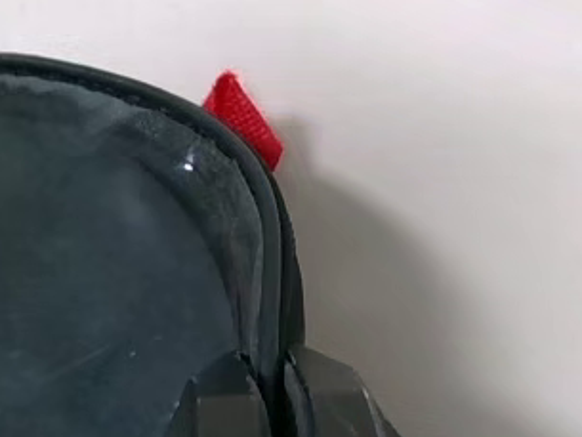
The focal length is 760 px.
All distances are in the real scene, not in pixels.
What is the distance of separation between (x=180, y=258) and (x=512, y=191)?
7.1 centimetres

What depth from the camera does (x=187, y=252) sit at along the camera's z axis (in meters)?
0.116

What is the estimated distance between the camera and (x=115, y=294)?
0.382ft

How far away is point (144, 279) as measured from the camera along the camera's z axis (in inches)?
4.59

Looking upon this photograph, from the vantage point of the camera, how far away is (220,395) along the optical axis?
7.7 centimetres

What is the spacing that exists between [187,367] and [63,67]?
6.3cm

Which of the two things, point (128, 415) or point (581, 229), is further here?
point (581, 229)

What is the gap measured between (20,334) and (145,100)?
4.4 cm

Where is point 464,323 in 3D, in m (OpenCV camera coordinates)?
(0.030, 0.019, 0.137)

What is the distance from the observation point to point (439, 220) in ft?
0.493

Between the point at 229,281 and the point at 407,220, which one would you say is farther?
the point at 407,220

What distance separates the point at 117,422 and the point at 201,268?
0.087 ft

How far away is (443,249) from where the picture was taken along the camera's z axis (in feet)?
0.480

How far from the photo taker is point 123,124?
128 mm

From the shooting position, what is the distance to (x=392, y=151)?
161 mm

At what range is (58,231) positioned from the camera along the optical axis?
125 millimetres

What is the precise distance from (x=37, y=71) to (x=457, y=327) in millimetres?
90

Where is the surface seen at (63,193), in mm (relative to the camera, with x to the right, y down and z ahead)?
(-39, -4, 128)

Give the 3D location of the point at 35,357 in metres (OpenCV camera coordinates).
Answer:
(-0.040, 0.022, 0.113)
